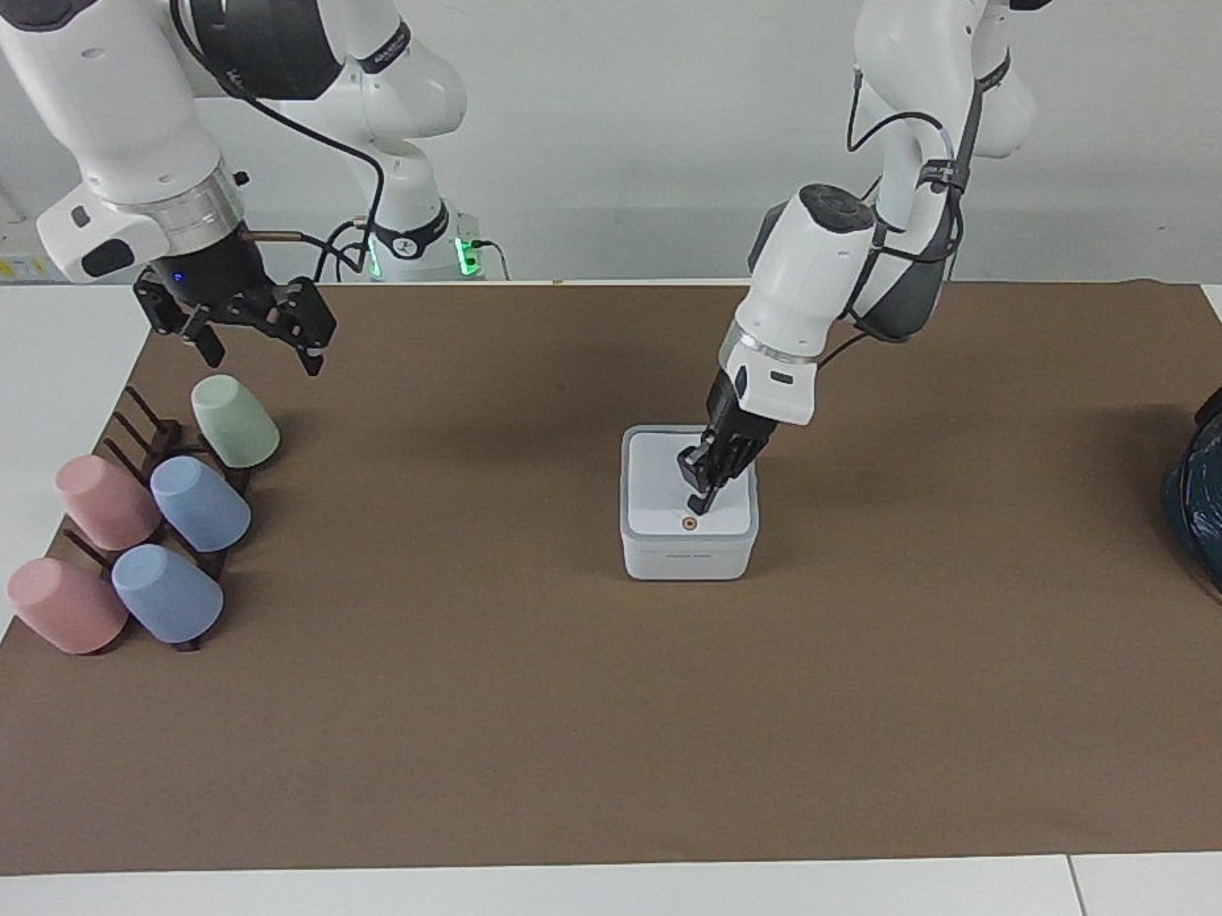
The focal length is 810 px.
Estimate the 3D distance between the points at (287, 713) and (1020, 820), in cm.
76.2
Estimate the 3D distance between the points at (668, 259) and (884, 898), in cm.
156.3
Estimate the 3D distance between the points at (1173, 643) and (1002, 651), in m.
0.20
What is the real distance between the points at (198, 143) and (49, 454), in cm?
71.6
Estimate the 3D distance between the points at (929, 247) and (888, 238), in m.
0.04
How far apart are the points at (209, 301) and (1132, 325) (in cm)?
120.6
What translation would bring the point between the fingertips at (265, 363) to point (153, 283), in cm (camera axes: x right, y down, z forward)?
-4.9, -5.7, -8.4
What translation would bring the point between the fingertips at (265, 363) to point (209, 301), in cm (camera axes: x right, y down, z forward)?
1.5, -3.6, -11.8
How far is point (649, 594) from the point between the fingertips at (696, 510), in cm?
13.7
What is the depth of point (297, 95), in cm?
58.2
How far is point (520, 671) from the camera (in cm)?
89.0
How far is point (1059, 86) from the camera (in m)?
1.69
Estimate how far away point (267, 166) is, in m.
1.76
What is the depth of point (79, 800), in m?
0.80
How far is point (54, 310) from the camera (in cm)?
118.1
